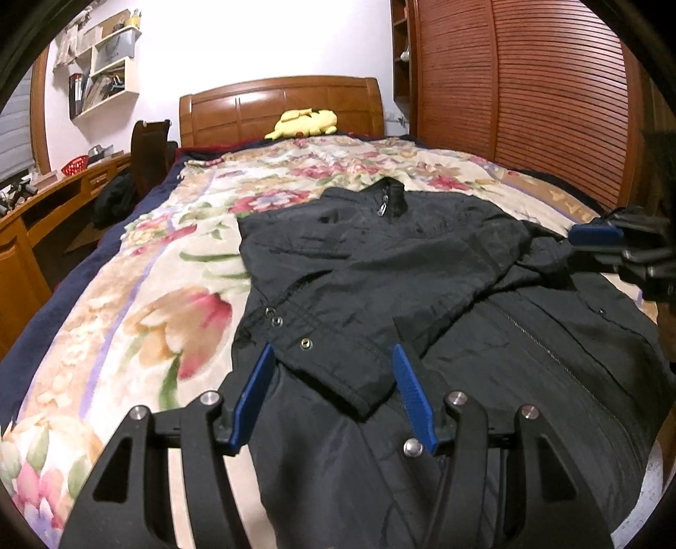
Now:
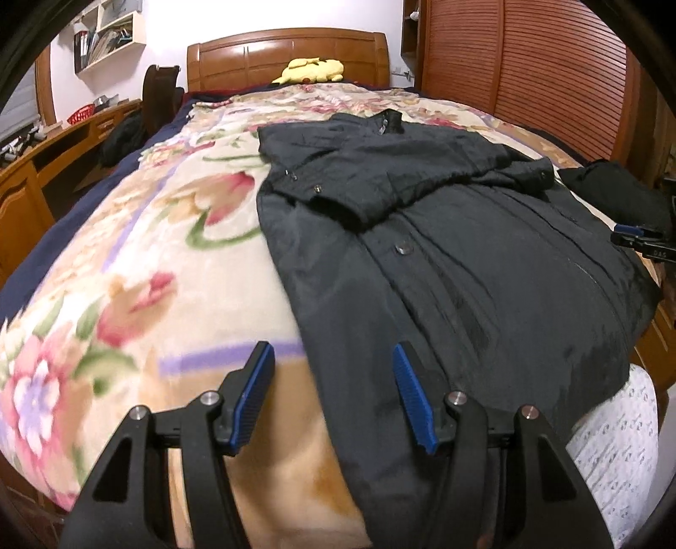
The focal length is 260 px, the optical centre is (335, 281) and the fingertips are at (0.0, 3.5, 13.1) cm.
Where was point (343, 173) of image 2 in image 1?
[338, 313]
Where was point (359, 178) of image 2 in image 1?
[358, 326]
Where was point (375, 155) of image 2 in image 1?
[378, 273]
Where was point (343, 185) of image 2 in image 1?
[338, 343]
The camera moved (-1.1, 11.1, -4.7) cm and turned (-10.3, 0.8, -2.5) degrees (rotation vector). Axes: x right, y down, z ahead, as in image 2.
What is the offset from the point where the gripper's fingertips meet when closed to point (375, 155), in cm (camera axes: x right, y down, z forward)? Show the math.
In image 1: (378, 273)
Lens distortion: too large to triangulate
Estimated depth ~ 30.5 cm
Right of the camera ~ 5.2 cm
Down from the camera ~ -16.2 cm
Offset = (right, down, depth) - fingertips = (5.2, -16.2, 30.5) - (0.0, 3.5, 13.1) = (5.2, -19.7, 17.4) cm
Between the fingers? no
